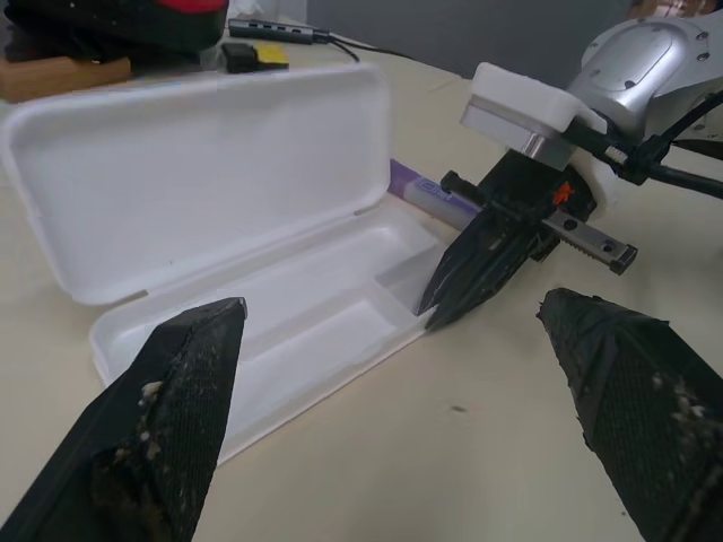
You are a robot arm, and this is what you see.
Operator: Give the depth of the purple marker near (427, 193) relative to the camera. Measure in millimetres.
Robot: Approximately 344 millimetres.
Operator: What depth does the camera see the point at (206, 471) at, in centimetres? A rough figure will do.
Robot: The depth is 8 centimetres.
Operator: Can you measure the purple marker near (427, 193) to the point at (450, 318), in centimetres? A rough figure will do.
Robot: It comes to 13 centimetres.
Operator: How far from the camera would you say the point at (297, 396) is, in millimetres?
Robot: Maybe 191 millimetres.
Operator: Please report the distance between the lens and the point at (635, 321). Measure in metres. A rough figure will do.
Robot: It's about 0.08 metres away.
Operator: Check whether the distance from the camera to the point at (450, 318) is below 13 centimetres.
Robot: no
